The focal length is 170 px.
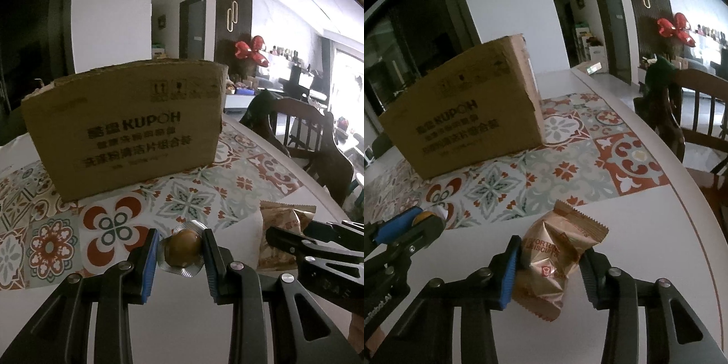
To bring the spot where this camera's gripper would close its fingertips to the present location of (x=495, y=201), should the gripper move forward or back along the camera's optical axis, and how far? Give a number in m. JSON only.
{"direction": "forward", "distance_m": 0.060}

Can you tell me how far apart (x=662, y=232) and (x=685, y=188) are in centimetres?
6.0

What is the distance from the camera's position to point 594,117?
0.842ft

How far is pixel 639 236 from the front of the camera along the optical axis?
0.403 feet

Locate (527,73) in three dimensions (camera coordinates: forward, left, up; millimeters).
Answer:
(186, 23, 136)

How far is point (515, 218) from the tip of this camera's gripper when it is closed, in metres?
0.05

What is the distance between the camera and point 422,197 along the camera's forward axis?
0.23 m

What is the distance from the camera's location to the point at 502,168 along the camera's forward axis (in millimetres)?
222

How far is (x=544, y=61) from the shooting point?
1.10m

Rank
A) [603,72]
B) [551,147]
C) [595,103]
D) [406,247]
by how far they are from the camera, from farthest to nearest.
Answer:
[603,72], [595,103], [551,147], [406,247]

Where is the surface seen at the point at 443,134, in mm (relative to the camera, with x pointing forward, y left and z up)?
(197, 137, 65)

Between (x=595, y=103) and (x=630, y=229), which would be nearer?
(x=630, y=229)

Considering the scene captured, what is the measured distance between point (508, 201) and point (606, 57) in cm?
356.9

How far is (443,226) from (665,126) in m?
0.42

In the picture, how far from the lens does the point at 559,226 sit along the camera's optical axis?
102 mm

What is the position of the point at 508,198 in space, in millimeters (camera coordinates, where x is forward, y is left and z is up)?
(185, 41, -17)

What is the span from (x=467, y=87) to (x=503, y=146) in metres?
0.09

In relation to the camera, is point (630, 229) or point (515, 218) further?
point (515, 218)

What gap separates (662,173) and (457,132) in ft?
0.82

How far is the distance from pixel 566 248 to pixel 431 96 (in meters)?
0.21

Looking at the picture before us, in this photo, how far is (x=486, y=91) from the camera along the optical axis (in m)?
0.16

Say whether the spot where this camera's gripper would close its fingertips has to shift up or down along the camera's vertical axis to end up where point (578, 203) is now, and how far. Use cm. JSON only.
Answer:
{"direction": "up", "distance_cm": 2.4}

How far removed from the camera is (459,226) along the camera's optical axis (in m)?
0.17

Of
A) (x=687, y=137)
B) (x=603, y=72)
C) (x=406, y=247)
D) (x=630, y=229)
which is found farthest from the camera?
(x=603, y=72)

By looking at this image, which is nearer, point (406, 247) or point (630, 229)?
point (406, 247)

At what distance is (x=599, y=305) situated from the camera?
0.06 metres

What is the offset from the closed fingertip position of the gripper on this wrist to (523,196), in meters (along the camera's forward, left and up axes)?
(0.054, 0.027, 0.029)
